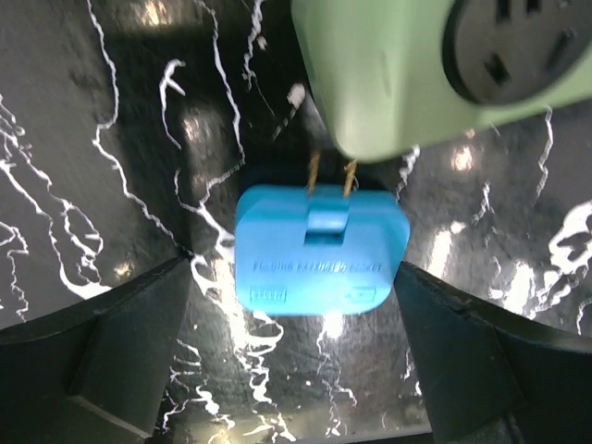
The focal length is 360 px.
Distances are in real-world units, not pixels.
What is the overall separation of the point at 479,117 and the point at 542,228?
0.314 feet

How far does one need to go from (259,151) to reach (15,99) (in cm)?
7.5

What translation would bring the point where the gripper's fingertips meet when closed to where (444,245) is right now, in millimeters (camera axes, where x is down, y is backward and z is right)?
(-10, -11, 68)

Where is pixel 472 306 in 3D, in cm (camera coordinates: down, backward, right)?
(2.2, -9.6, 4.7)

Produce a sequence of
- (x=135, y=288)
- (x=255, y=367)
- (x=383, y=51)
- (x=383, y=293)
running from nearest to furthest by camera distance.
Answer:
1. (x=383, y=51)
2. (x=135, y=288)
3. (x=383, y=293)
4. (x=255, y=367)

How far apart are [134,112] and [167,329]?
0.235 feet

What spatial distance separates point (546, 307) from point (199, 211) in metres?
0.19

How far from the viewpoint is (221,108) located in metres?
0.12

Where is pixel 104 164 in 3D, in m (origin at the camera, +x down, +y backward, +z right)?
(-0.021, -0.123, -0.066)

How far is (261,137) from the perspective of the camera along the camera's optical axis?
0.12 metres

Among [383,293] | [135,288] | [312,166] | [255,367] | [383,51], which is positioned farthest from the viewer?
[255,367]

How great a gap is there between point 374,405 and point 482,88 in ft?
0.74

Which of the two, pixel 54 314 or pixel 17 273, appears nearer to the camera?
pixel 54 314

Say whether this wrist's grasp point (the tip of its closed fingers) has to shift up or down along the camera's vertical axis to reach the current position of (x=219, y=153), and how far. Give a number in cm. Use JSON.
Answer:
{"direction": "up", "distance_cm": 4.4}

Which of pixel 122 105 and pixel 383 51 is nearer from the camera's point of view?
pixel 383 51

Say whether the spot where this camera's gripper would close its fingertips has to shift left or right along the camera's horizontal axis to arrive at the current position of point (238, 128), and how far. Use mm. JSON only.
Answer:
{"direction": "left", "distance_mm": 18}

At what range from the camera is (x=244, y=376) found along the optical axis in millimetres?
211

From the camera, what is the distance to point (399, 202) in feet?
0.47

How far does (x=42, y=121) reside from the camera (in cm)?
11.2

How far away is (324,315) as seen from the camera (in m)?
0.18

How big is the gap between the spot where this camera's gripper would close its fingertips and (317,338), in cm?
6.3

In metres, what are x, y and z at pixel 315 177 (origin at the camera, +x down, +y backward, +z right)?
(-0.018, -0.133, 0.007)

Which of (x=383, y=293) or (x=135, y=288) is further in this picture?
(x=383, y=293)

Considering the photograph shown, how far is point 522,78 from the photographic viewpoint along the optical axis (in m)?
0.09

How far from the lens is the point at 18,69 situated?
0.338ft

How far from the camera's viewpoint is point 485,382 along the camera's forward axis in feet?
0.26

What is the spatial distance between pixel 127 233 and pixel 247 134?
2.51 inches
